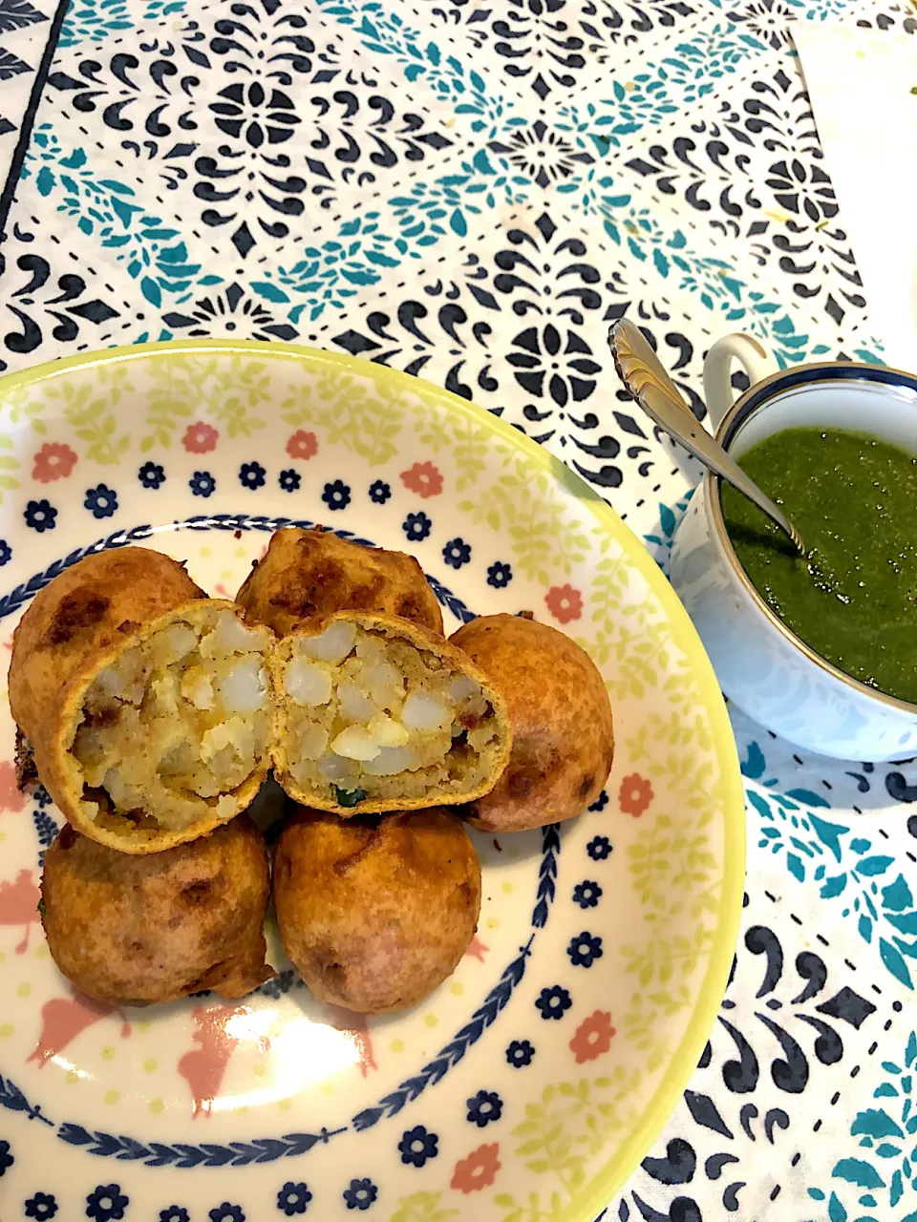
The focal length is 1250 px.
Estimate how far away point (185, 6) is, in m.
0.44
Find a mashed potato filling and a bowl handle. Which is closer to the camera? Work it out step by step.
Mashed potato filling: at (178, 723), depth ≈ 26.5 cm
Bowl handle: at (724, 370), depth ≈ 34.8 cm
Depths: 26.5 < 34.8
Closer: mashed potato filling
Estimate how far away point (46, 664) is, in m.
0.28
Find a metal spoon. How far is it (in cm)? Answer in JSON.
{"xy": [681, 415], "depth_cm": 31.8}
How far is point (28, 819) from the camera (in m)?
0.30
